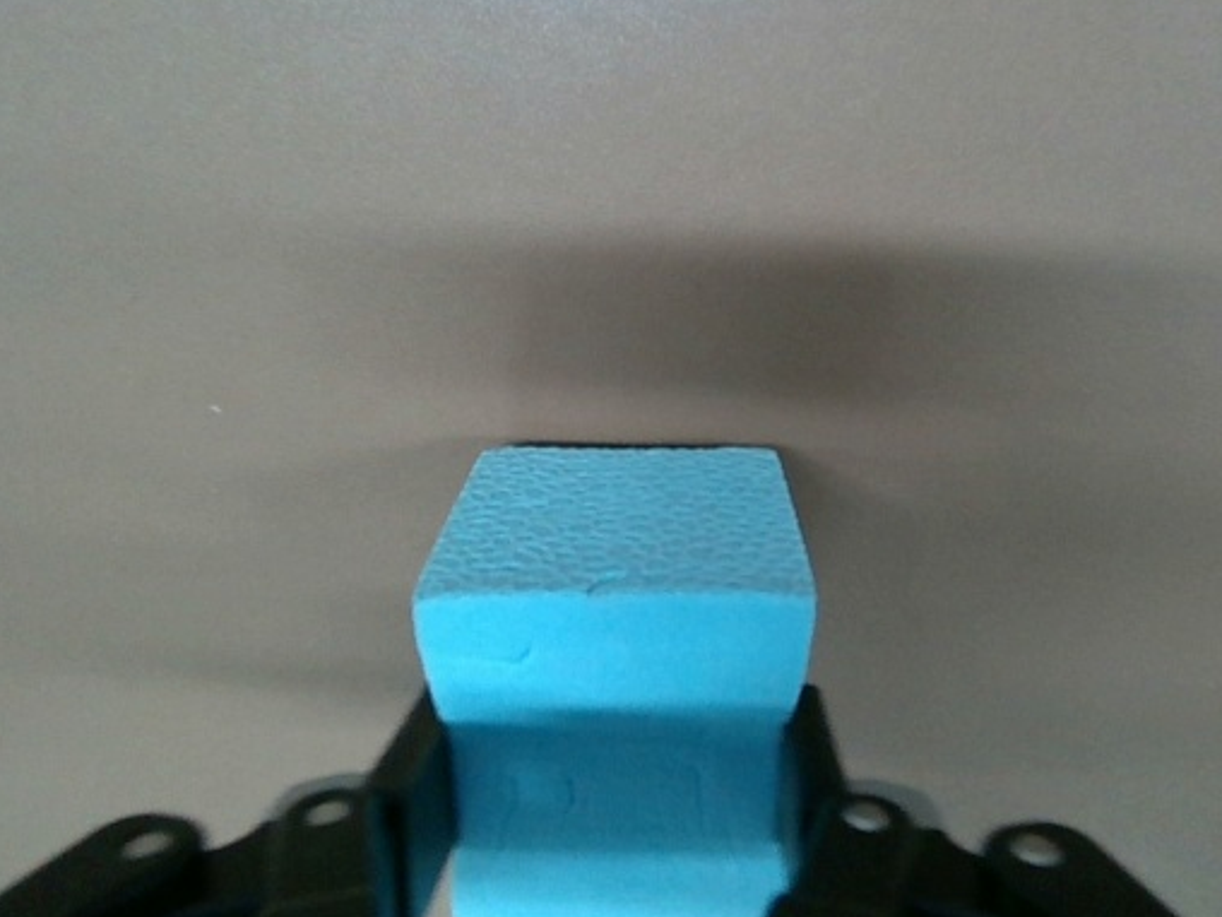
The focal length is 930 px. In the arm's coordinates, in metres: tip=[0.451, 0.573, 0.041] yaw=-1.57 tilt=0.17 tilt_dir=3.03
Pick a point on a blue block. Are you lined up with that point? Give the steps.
Blue block: at (617, 600)
Where the gripper would land: (627, 732)
Error right in the picture ≈ 0.001 m
Error up in the picture ≈ 0.038 m
Picture right, in the arm's axes = (cos(yaw), sin(yaw)) = (cos(-1.57), sin(-1.57)) = (0.001, -1.000)
Picture up, in the arm's axes = (-sin(yaw), cos(yaw)) = (1.000, 0.001)
Move = error right * picture right + error up * picture up = 0.001 * (0.001, -1.000) + 0.038 * (1.000, 0.001) = (0.038, -0.001) m
New position = tip + move = (0.451, 0.573) + (0.038, -0.001) = (0.489, 0.572) m
Distance to move = sqrt(0.038^2 + (-0.001)^2) = 0.038 m
Lined up (within 0.02 m)? 0.038 >= 0.02, so no
